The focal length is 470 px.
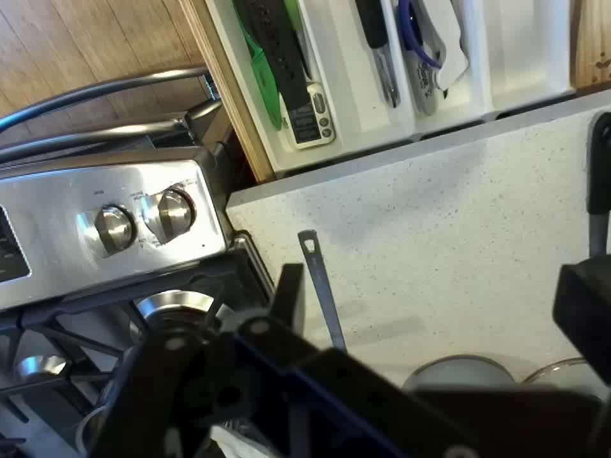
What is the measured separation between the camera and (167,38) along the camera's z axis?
1.298m

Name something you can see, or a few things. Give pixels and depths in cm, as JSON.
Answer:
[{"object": "display", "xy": [306, 127], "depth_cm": 61.2}]

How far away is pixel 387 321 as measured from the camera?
0.611 metres

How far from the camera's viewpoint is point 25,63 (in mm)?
1354

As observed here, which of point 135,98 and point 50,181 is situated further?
point 135,98

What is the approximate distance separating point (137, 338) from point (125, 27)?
100.9 centimetres

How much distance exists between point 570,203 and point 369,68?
287 mm

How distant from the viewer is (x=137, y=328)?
57.1cm

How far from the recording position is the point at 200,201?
502 mm

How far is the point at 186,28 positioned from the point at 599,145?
1.118 meters

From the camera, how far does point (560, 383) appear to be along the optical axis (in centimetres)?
66.9

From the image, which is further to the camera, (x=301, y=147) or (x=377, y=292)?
(x=301, y=147)

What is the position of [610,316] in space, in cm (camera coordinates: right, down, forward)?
(8.3, 2.4, 12.1)

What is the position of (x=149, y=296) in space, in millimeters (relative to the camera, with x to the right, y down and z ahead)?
(-192, 84, 594)

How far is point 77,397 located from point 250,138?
43.7 centimetres

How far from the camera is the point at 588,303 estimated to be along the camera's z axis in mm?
132

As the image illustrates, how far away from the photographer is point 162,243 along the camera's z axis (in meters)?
0.519

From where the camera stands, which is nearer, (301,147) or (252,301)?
(252,301)
